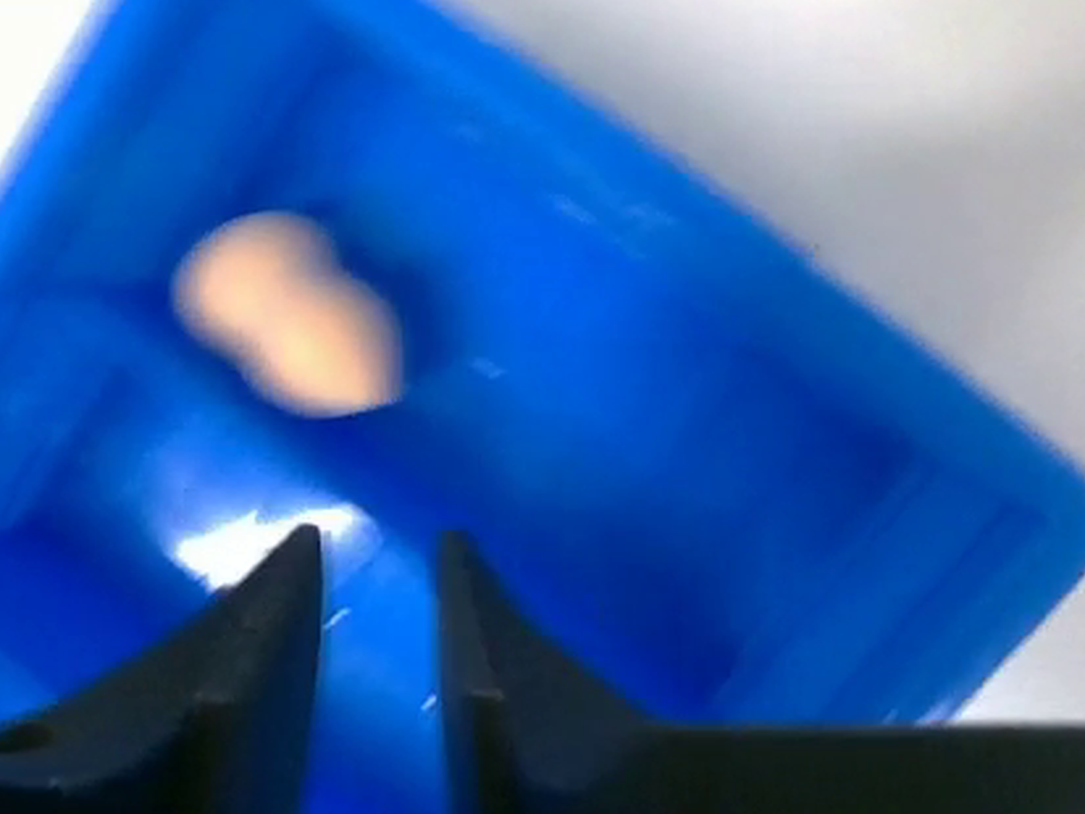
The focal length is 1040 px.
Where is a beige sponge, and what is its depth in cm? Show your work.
Position in the image: (290, 313)
Edge pixels: (207, 233), (380, 406)
Size in the image = √((380 − 207)² + (406 − 233)²) = 245 px
Real size ≈ 5.9 cm
Depth = focal length × real size ÷ size in the image = 1040 × 5.9 ÷ 245 = 25.0 cm
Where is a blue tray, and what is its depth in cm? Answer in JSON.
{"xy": [986, 484], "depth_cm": 17.5}
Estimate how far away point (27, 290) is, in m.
0.22
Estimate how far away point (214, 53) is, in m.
0.22
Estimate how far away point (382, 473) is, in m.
0.26
